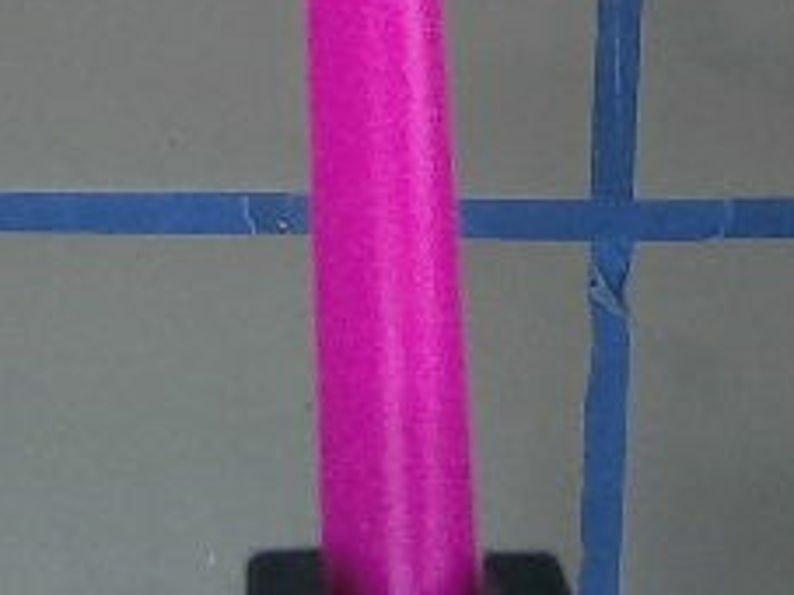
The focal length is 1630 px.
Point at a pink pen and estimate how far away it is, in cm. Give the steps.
Pixel: (390, 292)
Edges: (315, 289), (458, 281)
Apparent span = sqrt((458 - 315)**2 + (289 - 281)**2) = 143 px
Actual span ~ 1.4 cm
Distance from the camera = focal length * actual span / apparent span = 1630 * 1.4 / 143 = 16.0 cm
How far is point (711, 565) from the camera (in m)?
0.40
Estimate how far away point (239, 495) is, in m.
0.40
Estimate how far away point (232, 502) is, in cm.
40.1
